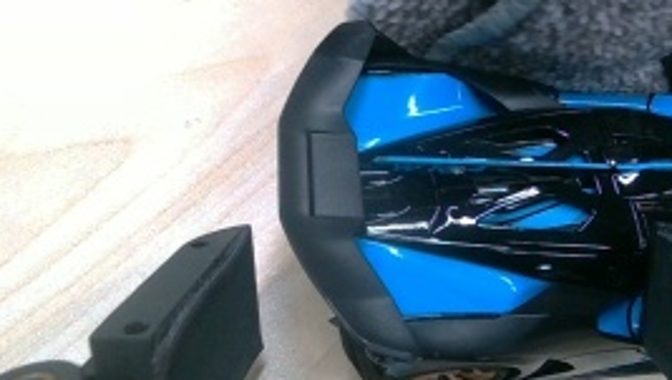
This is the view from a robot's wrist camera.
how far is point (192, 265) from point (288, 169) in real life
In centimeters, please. 2.0 cm.
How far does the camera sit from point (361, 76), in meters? 0.097 m.
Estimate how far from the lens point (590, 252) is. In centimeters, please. 8.3 cm.
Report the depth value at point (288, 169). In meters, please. 0.085 m.
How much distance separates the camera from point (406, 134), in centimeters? 9.2 cm.
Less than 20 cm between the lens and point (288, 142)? Yes.
